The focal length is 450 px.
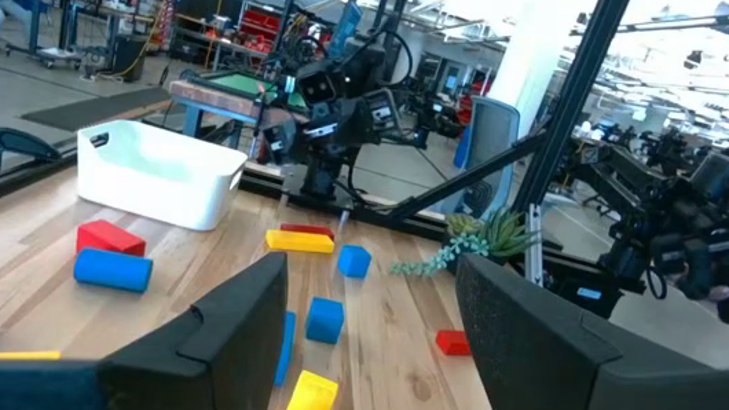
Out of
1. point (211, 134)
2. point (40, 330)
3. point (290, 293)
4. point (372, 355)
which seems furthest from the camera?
point (211, 134)

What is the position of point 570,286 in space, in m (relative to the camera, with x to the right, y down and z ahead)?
(0.390, 0.156, 0.871)

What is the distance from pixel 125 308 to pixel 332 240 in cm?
32.2

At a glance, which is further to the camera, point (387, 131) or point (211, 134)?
point (211, 134)

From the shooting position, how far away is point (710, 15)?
3.842m

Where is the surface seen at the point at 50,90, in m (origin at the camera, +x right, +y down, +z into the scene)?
(-2.897, -1.058, 3.894)

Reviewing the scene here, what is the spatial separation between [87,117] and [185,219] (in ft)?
12.034

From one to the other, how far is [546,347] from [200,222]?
21.21 inches

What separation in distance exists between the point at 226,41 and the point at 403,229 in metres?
3.942

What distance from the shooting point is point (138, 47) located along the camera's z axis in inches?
164.01

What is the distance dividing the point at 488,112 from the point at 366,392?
205.8 cm

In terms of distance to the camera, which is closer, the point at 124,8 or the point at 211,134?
the point at 211,134

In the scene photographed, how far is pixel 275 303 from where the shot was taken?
0.281ft

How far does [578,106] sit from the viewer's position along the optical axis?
0.734 meters

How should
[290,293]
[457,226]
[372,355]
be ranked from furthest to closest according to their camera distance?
[457,226] > [290,293] > [372,355]

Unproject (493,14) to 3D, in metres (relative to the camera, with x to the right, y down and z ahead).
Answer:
(1.191, -1.777, 4.176)

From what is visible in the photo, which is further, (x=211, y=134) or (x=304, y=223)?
(x=211, y=134)

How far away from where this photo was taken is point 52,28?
4165mm

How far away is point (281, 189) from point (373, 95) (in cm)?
27.8

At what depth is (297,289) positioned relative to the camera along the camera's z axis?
503 millimetres

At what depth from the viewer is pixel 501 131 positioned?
213.6 centimetres

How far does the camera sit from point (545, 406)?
74 millimetres

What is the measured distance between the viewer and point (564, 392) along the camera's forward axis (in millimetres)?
69
